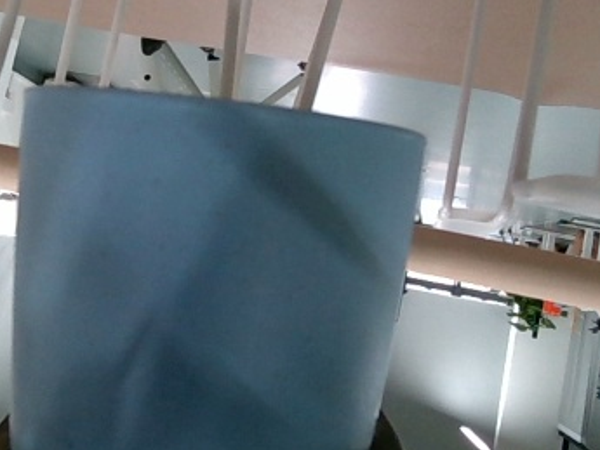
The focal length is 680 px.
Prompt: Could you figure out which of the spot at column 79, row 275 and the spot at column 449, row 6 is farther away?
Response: spot at column 449, row 6

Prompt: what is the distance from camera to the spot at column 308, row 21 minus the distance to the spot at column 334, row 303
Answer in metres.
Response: 0.399

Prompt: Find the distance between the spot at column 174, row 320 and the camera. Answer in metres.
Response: 0.095

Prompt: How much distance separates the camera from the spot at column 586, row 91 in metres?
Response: 0.552

